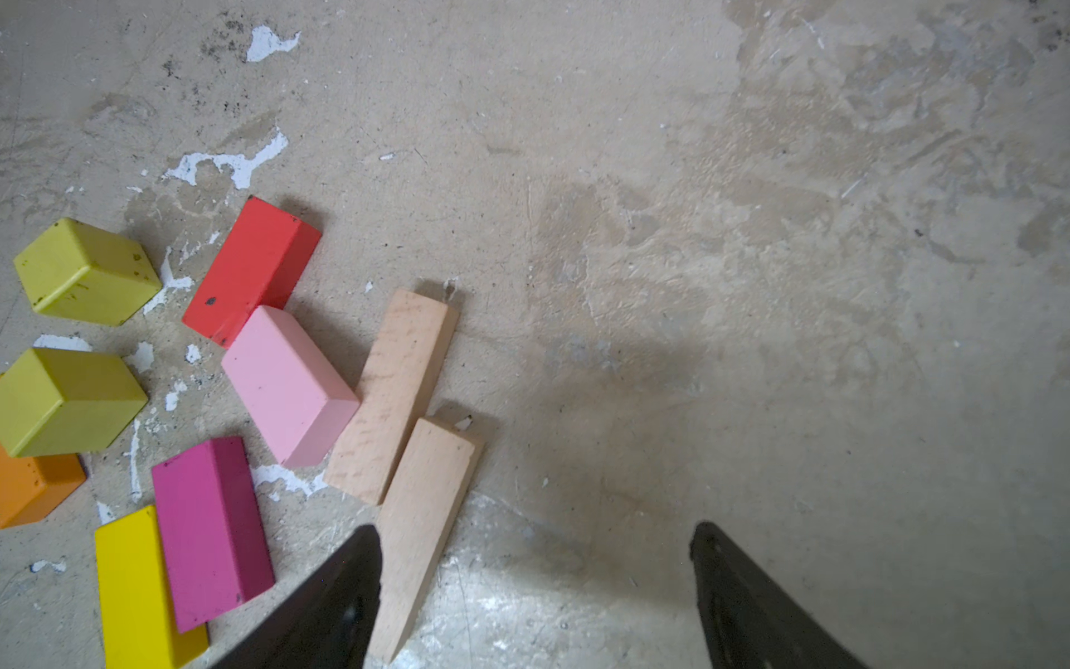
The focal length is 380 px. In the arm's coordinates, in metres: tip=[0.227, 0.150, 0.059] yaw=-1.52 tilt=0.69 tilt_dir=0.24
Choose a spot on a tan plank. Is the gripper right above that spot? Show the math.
Tan plank: pixel (403, 365)
Where the gripper would land: (551, 502)
Offset right in the image ≈ -0.057 m
Offset up in the image ≈ 0.049 m
Image right, in the arm's axes = (cos(yaw), sin(yaw)) = (cos(-1.52), sin(-1.52)) = (0.051, -0.999)
Image up, in the arm's axes = (-sin(yaw), cos(yaw)) = (0.999, 0.051)
Move = offset right × image right + offset up × image up = -0.057 × (0.051, -0.999) + 0.049 × (0.999, 0.051) = (0.046, 0.059) m
Goal = tip + move = (0.227, 0.150) + (0.046, 0.059) = (0.273, 0.209) m
Length of the move = √(0.046² + 0.059²) = 0.075 m
Lined up (within 0.02 m)? 0.075 ≥ 0.02, so no
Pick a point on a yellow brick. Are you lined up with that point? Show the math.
Yellow brick: pixel (142, 639)
Where the gripper would land: (551, 502)
Offset right in the image ≈ -0.155 m
Offset up in the image ≈ -0.046 m
Image right, in the arm's axes = (cos(yaw), sin(yaw)) = (cos(-1.52), sin(-1.52)) = (0.051, -0.999)
Image up, in the arm's axes = (-sin(yaw), cos(yaw)) = (0.999, 0.051)
Move = offset right × image right + offset up × image up = -0.155 × (0.051, -0.999) + (-0.046) × (0.999, 0.051) = (-0.054, 0.152) m
Goal = tip + move = (0.227, 0.150) + (-0.054, 0.152) = (0.173, 0.302) m
Length of the move = √((-0.054)² + 0.152²) = 0.161 m
Lined up (within 0.02 m)? 0.161 ≥ 0.02, so no
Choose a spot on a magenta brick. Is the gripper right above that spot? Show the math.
Magenta brick: pixel (217, 558)
Where the gripper would land: (551, 502)
Offset right in the image ≈ -0.128 m
Offset up in the image ≈ -0.020 m
Image right, in the arm's axes = (cos(yaw), sin(yaw)) = (cos(-1.52), sin(-1.52)) = (0.051, -0.999)
Image up, in the arm's axes = (-sin(yaw), cos(yaw)) = (0.999, 0.051)
Move = offset right × image right + offset up × image up = -0.128 × (0.051, -0.999) + (-0.020) × (0.999, 0.051) = (-0.027, 0.127) m
Goal = tip + move = (0.227, 0.150) + (-0.027, 0.127) = (0.200, 0.277) m
Length of the move = √((-0.027)² + 0.127²) = 0.130 m
Lined up (within 0.02 m)? 0.130 ≥ 0.02, so no
